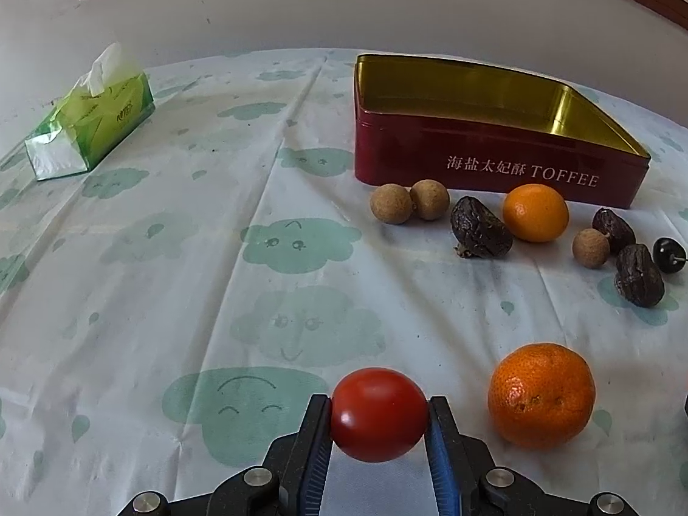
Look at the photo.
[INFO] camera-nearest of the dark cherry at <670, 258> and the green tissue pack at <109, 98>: dark cherry
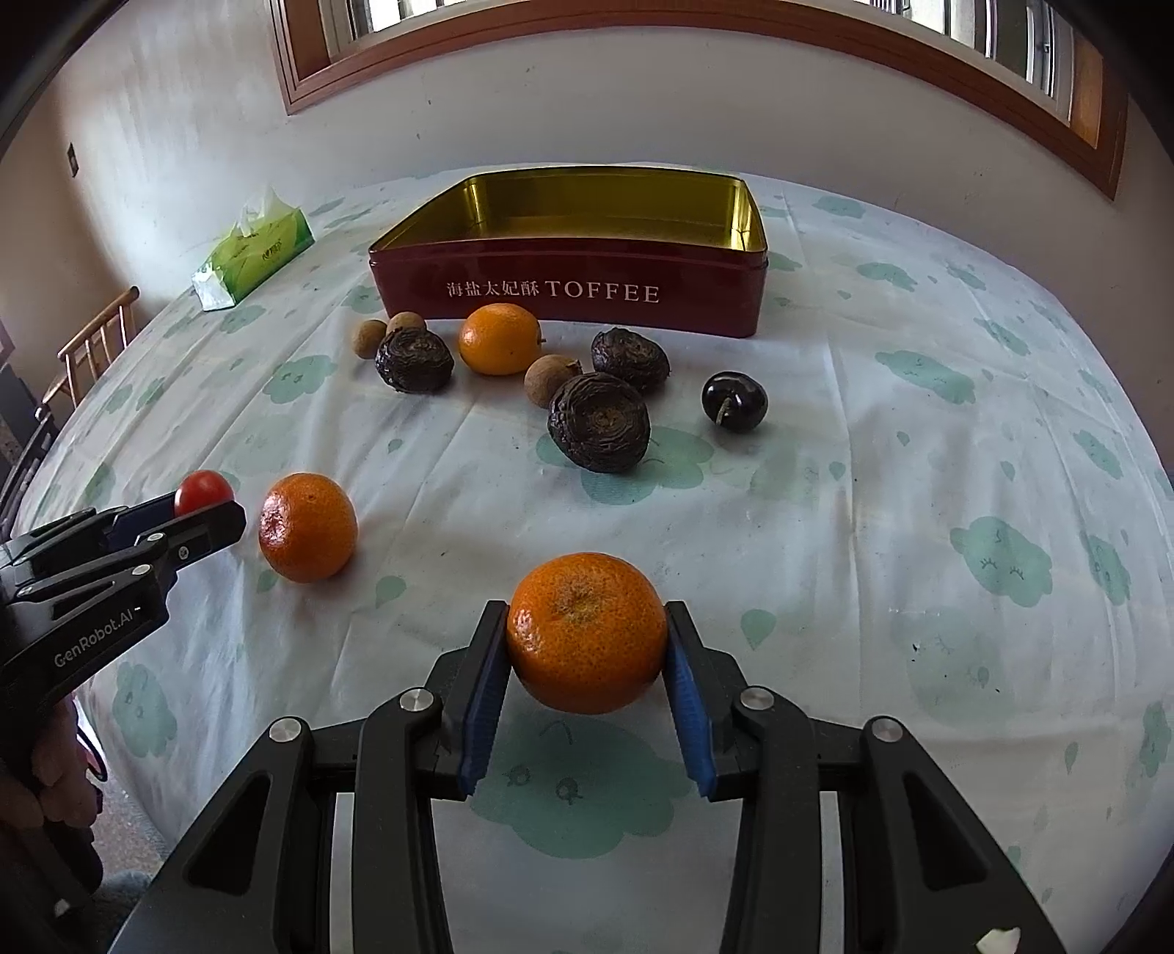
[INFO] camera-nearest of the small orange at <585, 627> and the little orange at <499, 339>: small orange
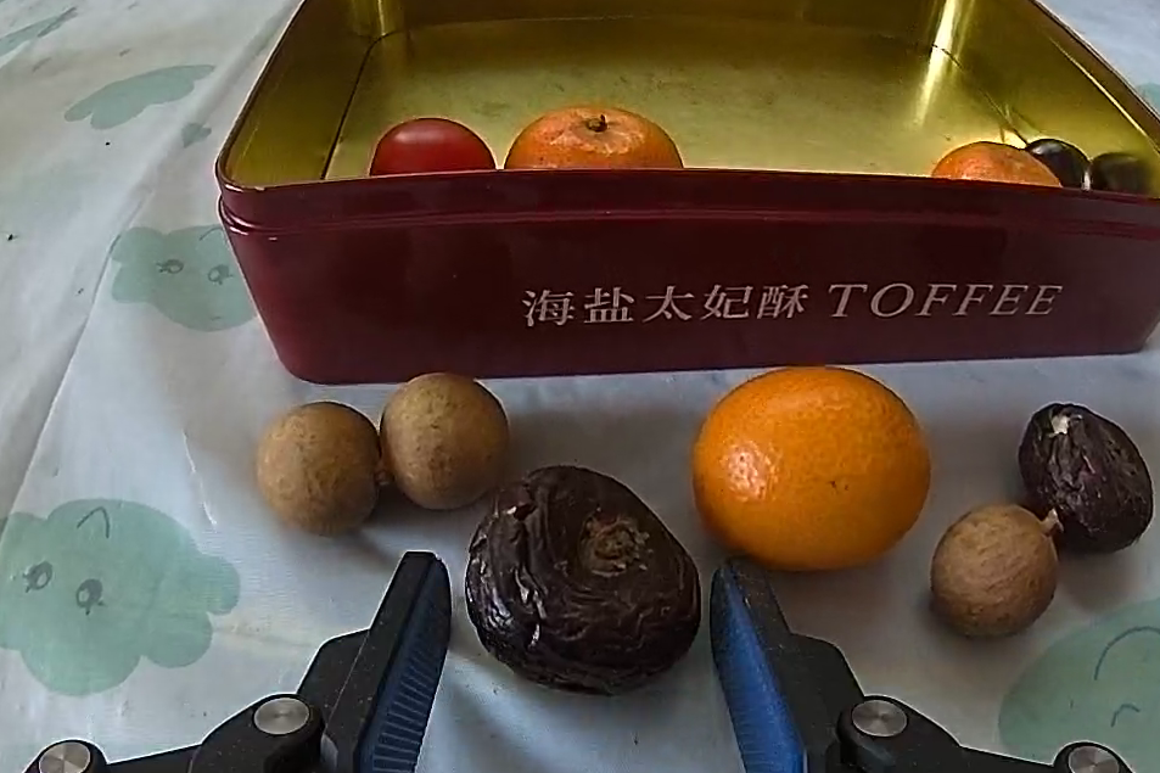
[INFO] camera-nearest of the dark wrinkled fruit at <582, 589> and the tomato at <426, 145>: dark wrinkled fruit
